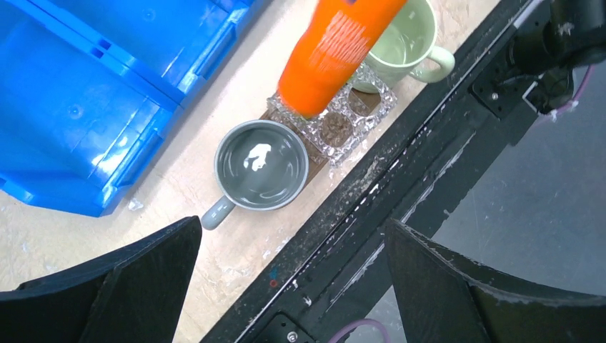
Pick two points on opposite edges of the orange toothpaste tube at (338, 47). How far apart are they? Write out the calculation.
True span: about 2.6 cm
Edge pixels: (309, 26), (360, 63)
Apparent span = sqrt((360 - 309)^2 + (63 - 26)^2) = 63 px
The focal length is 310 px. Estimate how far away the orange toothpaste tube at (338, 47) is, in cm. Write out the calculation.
Depth = focal length * true span / apparent span = 310 * 2.6 / 63 = 12.8 cm
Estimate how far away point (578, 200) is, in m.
0.472
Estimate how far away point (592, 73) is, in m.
0.479
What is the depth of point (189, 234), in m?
0.133
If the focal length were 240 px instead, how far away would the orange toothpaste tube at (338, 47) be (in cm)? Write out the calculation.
Depth = focal length * true span / apparent span = 240 * 2.6 / 63 = 9.9 cm
